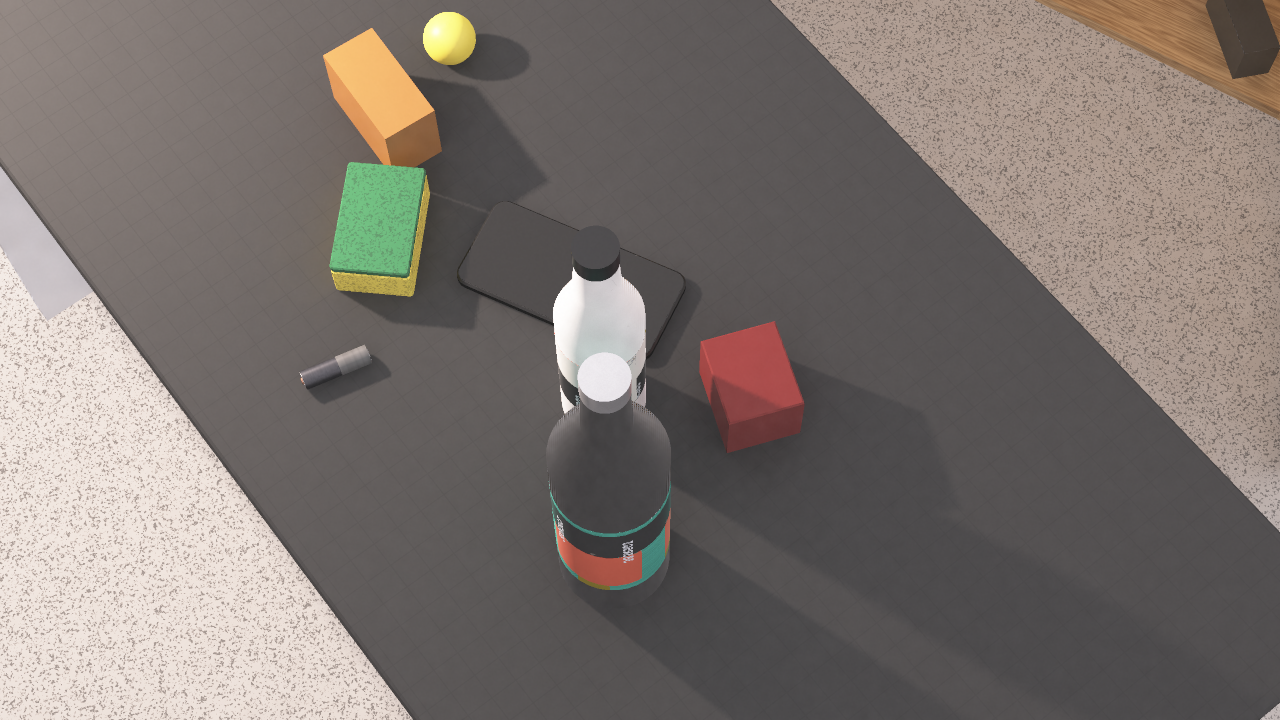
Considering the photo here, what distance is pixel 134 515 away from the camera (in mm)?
2246

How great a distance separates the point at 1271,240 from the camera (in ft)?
7.788

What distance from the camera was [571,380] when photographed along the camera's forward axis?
4.637 feet

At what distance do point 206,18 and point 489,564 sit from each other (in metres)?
0.502

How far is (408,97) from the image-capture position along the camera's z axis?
153.3 centimetres

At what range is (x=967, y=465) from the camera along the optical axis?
4.836ft

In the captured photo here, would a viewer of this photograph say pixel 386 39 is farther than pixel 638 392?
Yes

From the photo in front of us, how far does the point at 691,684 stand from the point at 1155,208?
119.0 centimetres

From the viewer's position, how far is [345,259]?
1.503 meters

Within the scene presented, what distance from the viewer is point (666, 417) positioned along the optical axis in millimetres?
1491

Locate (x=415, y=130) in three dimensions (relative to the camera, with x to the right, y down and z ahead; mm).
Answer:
(-163, -167, 1535)

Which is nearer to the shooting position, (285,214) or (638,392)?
(638,392)

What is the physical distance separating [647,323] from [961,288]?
230 millimetres

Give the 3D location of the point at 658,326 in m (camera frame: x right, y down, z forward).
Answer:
(0.013, -0.024, 1.511)

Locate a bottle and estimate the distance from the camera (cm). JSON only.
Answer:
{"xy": [598, 315], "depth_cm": 133.3}

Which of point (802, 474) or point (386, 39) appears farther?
point (386, 39)

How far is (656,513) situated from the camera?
4.272ft

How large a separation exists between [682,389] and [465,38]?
32.0 centimetres
